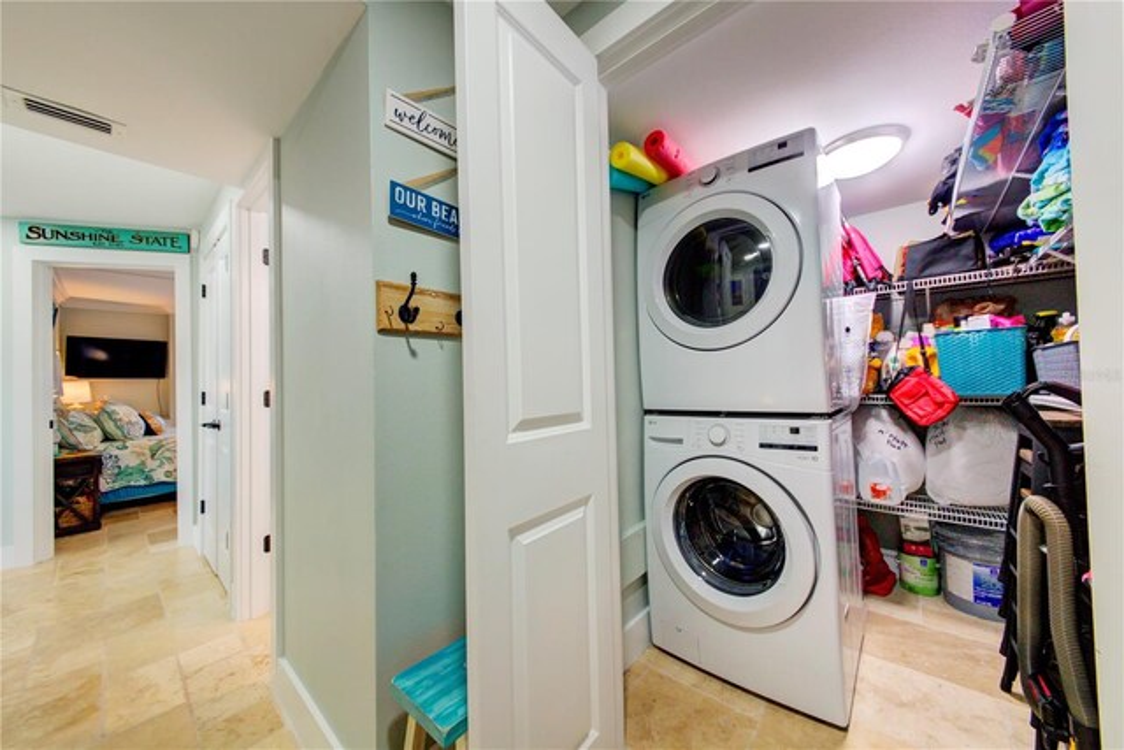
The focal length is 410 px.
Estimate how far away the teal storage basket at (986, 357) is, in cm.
166.5
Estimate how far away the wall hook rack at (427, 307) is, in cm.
96.9
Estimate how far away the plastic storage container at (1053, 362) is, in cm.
140.8
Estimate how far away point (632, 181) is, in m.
1.560
